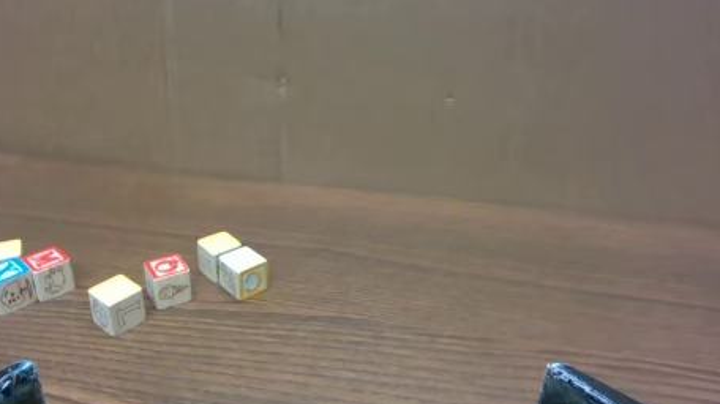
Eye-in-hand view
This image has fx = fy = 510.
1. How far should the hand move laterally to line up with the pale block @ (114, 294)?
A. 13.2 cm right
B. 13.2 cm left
B. 13.2 cm left
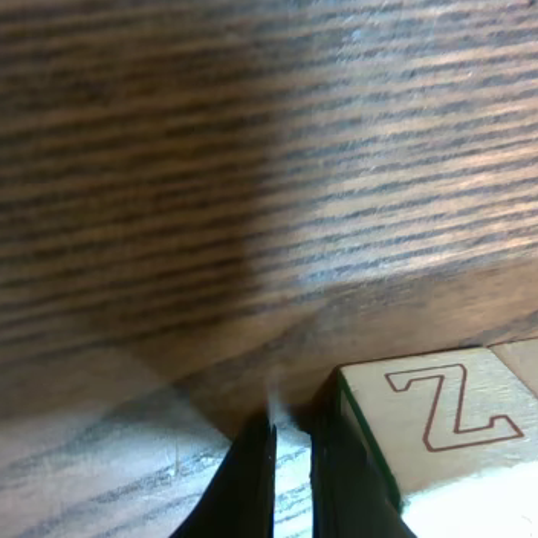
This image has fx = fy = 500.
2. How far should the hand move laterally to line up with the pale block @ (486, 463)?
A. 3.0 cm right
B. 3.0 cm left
A. 3.0 cm right
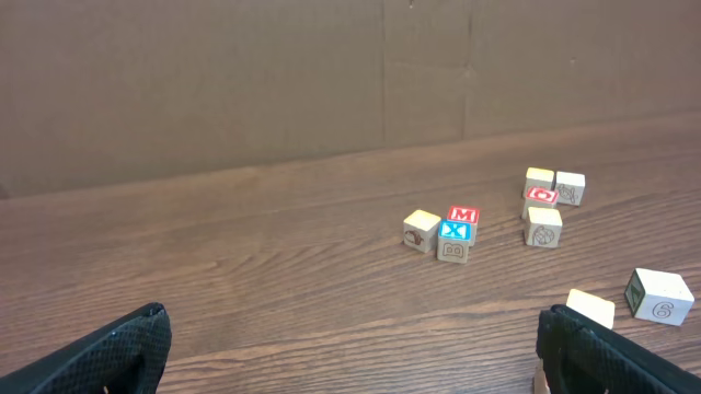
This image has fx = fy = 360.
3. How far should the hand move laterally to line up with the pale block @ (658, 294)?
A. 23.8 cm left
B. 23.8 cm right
B. 23.8 cm right
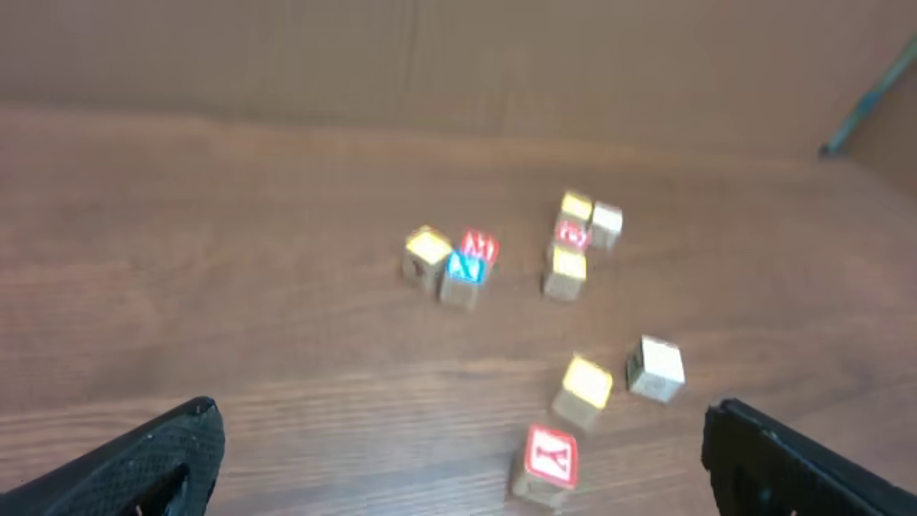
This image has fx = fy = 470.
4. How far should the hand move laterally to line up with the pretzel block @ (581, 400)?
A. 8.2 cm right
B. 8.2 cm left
A. 8.2 cm right
